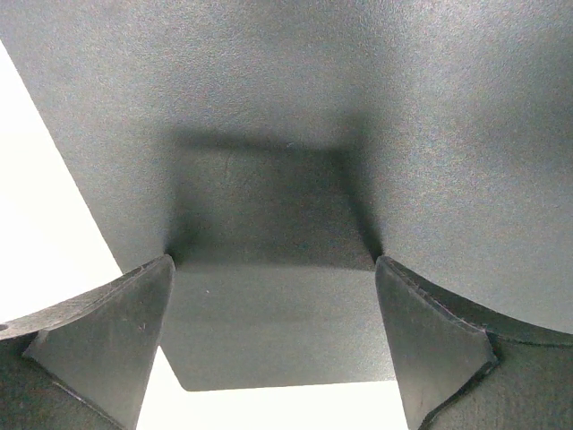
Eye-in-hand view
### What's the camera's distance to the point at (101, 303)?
3.7 inches.

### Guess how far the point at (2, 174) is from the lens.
5.1 inches.

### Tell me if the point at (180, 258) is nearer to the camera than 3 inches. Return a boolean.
False

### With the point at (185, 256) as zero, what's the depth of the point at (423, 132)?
-1.3 inches.

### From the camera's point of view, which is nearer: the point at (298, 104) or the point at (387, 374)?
The point at (298, 104).

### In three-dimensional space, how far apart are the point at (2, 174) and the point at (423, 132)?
6.1 inches.

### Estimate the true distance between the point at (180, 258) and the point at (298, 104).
3.3 inches.

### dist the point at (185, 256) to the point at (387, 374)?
5.3 inches.

